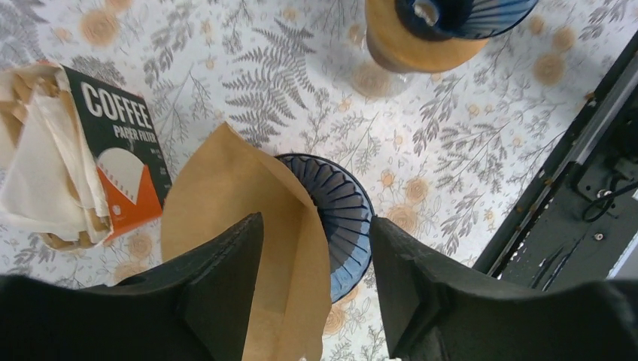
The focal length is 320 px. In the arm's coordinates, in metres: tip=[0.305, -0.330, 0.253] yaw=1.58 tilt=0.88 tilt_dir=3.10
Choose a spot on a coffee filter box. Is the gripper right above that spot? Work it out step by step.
Coffee filter box: at (85, 188)
Going straight down, the gripper lands at: (305, 200)
Offset right in the image ≈ -0.171 m
Offset up in the image ≈ 0.016 m
Image right, in the arm's axes = (cos(yaw), sin(yaw)) = (cos(1.58), sin(1.58)) = (-0.009, 1.000)
Image up, in the arm's axes = (-sin(yaw), cos(yaw)) = (-1.000, -0.009)
Move = offset right × image right + offset up × image up = -0.171 × (-0.009, 1.000) + 0.016 × (-1.000, -0.009) = (-0.014, -0.171) m
Target = tip + move = (0.305, -0.330) + (-0.014, -0.171) = (0.291, -0.501) m
Length of the move = √((-0.014)² + (-0.171)²) = 0.172 m
Lined up (within 0.02 m)? 0.172 ≥ 0.02, so no
